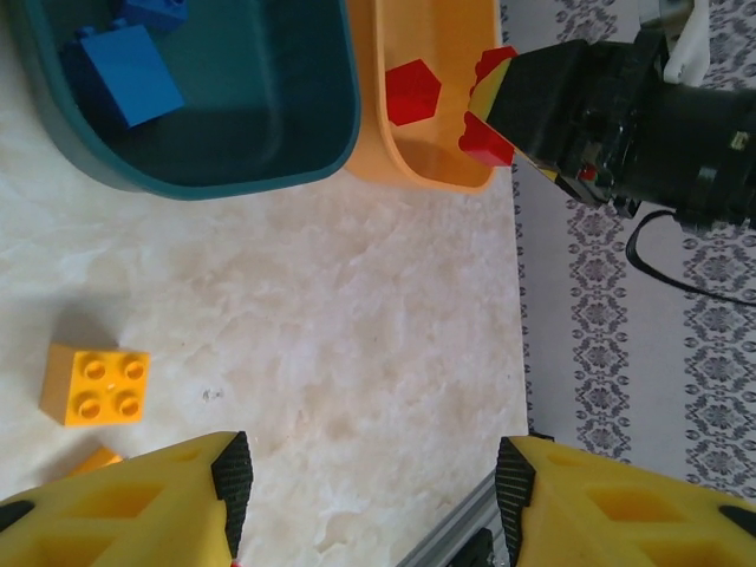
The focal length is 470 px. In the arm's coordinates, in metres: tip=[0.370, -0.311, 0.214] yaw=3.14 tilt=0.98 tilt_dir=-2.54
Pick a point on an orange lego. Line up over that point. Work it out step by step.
Orange lego: pixel (92, 386)
Going straight down, the gripper lands at: (86, 376)
Error right in the picture ≈ 0.003 m
Error up in the picture ≈ -0.005 m
Picture right, in the arm's axes = (cos(yaw), sin(yaw)) = (cos(3.14), sin(3.14)) = (-1.000, 0.002)
Picture up, in the arm's axes = (-sin(yaw), cos(yaw)) = (-0.002, -1.000)
Move = error right · picture right + error up · picture up = 0.003 · (-1.000, 0.002) + (-0.005) · (-0.002, -1.000) = (-0.003, 0.005) m
Goal = tip + move = (0.370, -0.311) + (-0.003, 0.005) = (0.367, -0.306) m
Length of the move = √((-0.003)² + 0.005²) = 0.006 m
Already lined up (within 0.02 m)? 0.006 < 0.02, so yes
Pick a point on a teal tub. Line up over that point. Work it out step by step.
Teal tub: pixel (261, 67)
Going straight down, the gripper lands at: (86, 376)
Error right in the picture ≈ 0.107 m
Error up in the picture ≈ 0.182 m
Picture right, in the arm's axes = (cos(yaw), sin(yaw)) = (cos(3.14), sin(3.14)) = (-1.000, 0.002)
Picture up, in the arm's axes = (-sin(yaw), cos(yaw)) = (-0.002, -1.000)
Move = error right · picture right + error up · picture up = 0.107 · (-1.000, 0.002) + 0.182 · (-0.002, -1.000) = (-0.107, -0.182) m
Goal = tip + move = (0.370, -0.311) + (-0.107, -0.182) = (0.263, -0.493) m
Length of the move = √((-0.107)² + (-0.182)²) = 0.211 m
Already lined up (within 0.02 m)? 0.211 ≥ 0.02, so no
